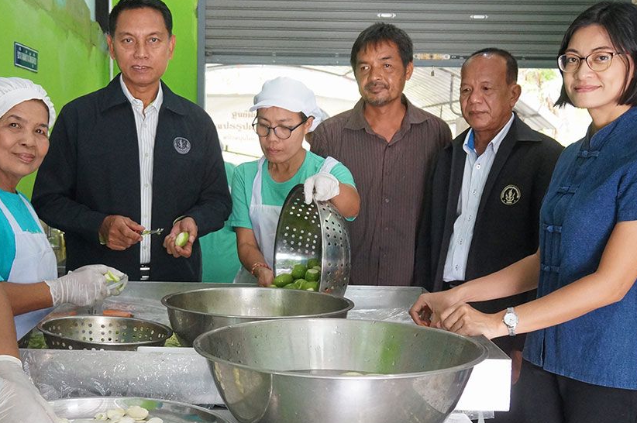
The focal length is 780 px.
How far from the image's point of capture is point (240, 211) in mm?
2795

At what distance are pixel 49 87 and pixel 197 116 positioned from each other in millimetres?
1560

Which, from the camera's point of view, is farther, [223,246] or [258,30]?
[258,30]

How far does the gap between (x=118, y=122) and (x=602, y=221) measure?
1683 millimetres

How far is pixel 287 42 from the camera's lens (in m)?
5.87

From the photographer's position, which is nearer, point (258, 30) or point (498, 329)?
point (498, 329)

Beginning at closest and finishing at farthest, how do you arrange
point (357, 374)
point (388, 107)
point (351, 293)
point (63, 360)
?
point (357, 374), point (63, 360), point (351, 293), point (388, 107)

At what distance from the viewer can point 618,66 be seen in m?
1.94

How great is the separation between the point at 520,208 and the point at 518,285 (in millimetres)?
709

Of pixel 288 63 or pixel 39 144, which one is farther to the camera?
pixel 288 63

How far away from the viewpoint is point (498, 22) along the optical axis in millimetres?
6010

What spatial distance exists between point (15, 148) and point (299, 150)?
3.24 feet

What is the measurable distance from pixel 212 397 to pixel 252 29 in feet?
15.5

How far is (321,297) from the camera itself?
1.80m

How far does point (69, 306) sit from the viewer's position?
2175 mm

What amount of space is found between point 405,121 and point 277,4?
2890mm

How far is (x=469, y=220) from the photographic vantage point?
3.02 metres

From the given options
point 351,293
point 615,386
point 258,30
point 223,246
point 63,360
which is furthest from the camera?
point 258,30

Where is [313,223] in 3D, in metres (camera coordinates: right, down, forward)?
(-0.02, 0.04, 2.24)

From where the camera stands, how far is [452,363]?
1.25m

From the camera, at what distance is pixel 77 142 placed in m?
2.74

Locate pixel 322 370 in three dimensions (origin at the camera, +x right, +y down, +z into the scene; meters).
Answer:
(0.01, 0.28, 1.35)

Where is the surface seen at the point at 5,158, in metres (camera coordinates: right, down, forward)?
(-0.89, -0.15, 2.14)
